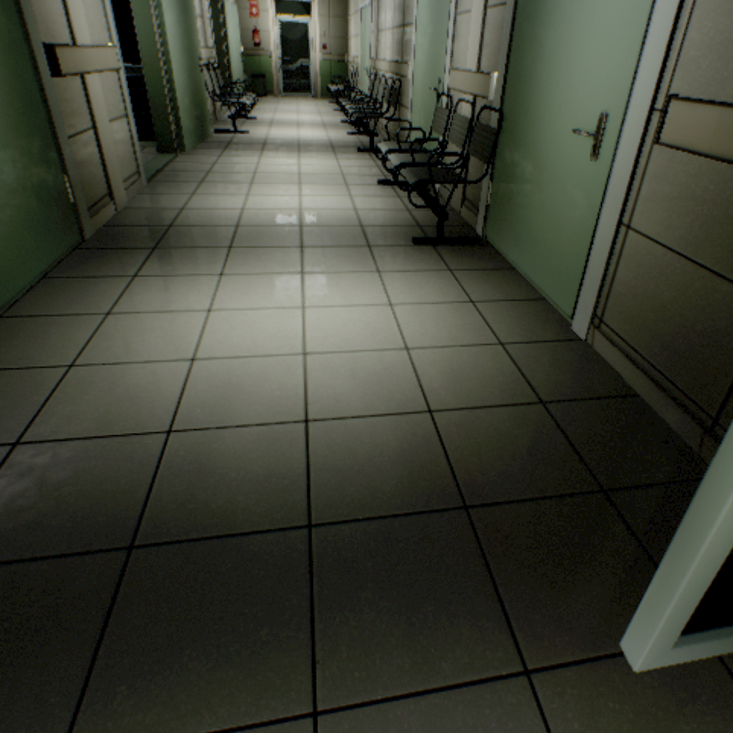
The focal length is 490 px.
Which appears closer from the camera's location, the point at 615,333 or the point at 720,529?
the point at 720,529

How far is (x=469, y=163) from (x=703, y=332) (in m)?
3.01

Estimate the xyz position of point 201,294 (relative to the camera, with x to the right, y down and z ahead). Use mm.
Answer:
(-940, -429, 2897)

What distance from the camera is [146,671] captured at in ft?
3.98

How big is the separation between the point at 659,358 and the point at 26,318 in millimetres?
3041

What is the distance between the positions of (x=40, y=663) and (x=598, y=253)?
8.30 ft

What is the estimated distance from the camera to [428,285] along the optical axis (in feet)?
10.1

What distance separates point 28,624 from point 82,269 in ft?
7.86

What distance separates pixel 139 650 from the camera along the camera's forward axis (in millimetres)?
1254

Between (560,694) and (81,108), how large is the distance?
4376 mm

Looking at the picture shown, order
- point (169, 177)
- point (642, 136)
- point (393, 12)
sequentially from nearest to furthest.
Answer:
point (642, 136) → point (169, 177) → point (393, 12)

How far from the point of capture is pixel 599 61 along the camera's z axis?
2.20 meters

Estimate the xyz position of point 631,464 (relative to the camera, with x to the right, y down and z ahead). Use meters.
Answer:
(0.99, 0.36, 1.75)

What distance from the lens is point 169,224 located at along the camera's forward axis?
3.95 meters

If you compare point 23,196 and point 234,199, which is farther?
point 234,199

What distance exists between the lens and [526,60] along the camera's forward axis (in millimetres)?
2941

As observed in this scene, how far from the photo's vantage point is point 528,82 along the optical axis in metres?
2.94

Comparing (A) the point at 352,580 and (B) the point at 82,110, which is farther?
(B) the point at 82,110

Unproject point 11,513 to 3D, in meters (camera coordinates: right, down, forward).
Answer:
(-1.06, 0.43, 1.60)

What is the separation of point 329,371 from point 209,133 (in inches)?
257

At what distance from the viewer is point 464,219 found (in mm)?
4330

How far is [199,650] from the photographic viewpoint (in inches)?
49.2

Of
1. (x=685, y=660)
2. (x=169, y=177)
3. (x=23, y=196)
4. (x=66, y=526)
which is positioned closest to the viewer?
(x=685, y=660)
